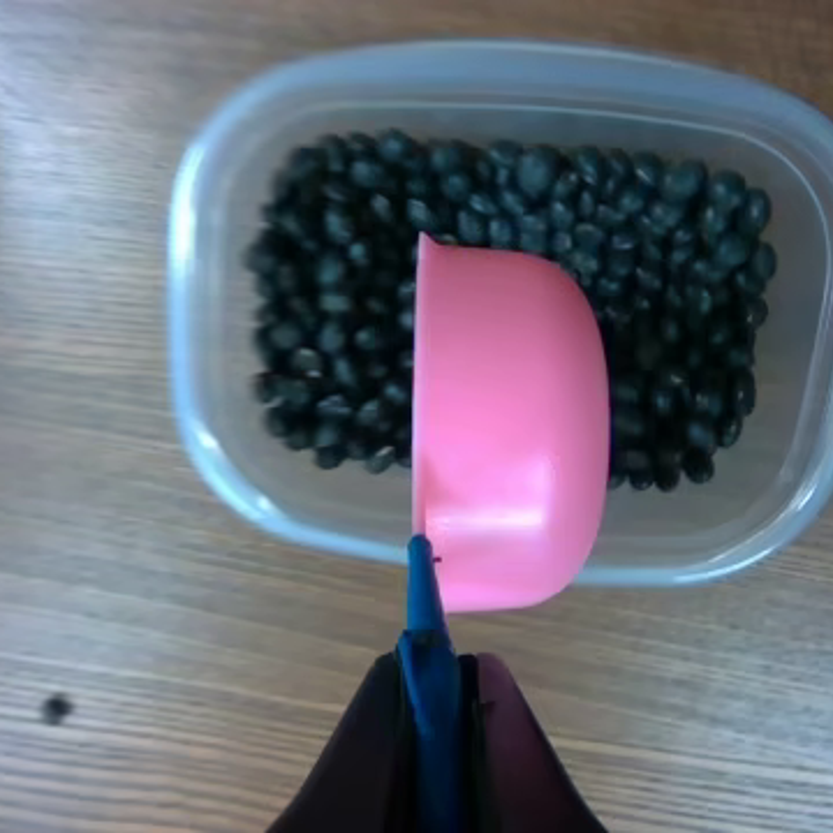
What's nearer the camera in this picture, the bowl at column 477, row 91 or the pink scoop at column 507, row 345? The pink scoop.
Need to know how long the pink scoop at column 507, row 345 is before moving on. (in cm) Approx. 6.6 centimeters.
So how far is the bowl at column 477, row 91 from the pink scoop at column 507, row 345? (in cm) Approx. 6.8 centimeters.
